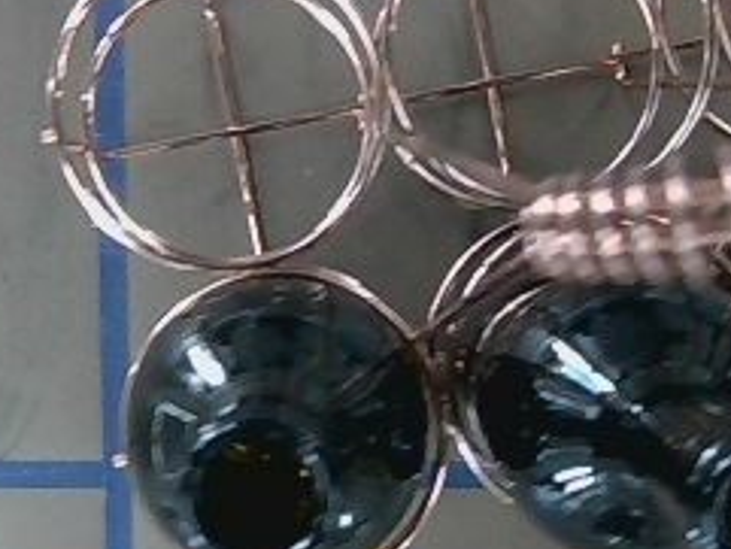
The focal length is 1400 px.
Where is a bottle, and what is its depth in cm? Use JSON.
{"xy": [286, 429], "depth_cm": 22.6}
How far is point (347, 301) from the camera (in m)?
0.322
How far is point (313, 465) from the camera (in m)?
0.226
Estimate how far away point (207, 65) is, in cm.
46.9
